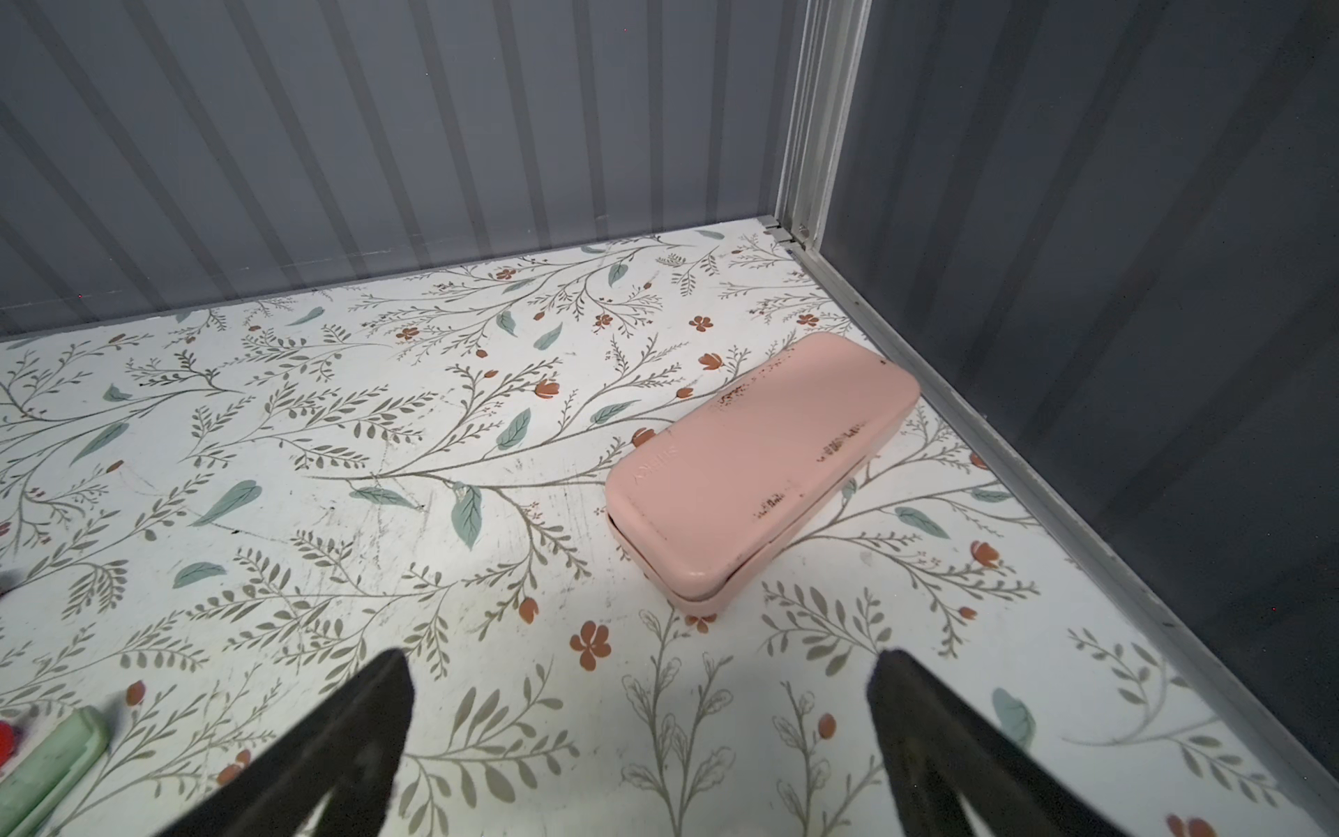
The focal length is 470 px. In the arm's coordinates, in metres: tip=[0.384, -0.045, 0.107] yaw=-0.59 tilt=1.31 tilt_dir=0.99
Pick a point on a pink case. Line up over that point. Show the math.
Pink case: at (713, 495)
Going straight down, the gripper lands at: (658, 795)
Offset right in the picture: about 0.024 m
Offset up in the picture: about 0.090 m
Picture right, in the arm's axes = (cos(yaw), sin(yaw)) = (cos(-0.59), sin(-0.59)) = (0.831, -0.556)
Picture up, in the arm's axes = (-sin(yaw), cos(yaw)) = (0.556, 0.831)
Move = offset right * picture right + offset up * picture up = 0.024 * (0.831, -0.556) + 0.090 * (0.556, 0.831) = (0.070, 0.061) m
Goal = tip + move = (0.384, -0.045) + (0.070, 0.061) = (0.454, 0.016) m
Distance to move = sqrt(0.070^2 + 0.061^2) = 0.093 m
Lined up before the move (within 0.02 m)? 0.093 >= 0.02, so no
